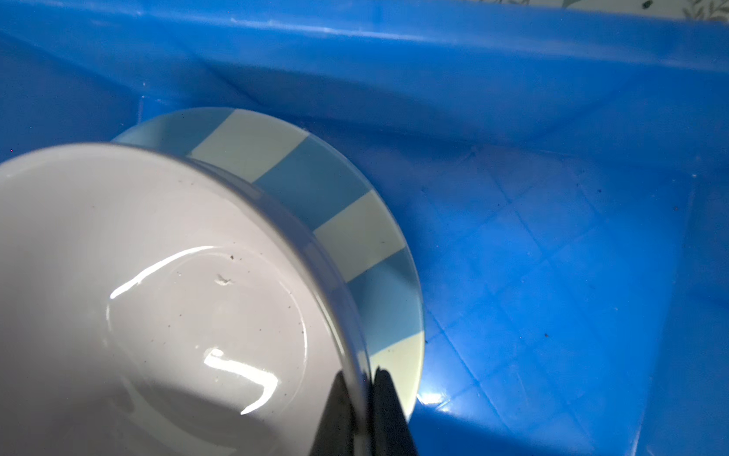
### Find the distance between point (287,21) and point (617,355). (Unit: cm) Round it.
22 cm

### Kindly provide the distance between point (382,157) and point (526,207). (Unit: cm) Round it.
9 cm

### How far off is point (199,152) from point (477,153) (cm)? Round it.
15 cm

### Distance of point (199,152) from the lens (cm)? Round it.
14 cm

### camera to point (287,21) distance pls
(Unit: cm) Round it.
8 cm

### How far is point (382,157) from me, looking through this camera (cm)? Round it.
17 cm

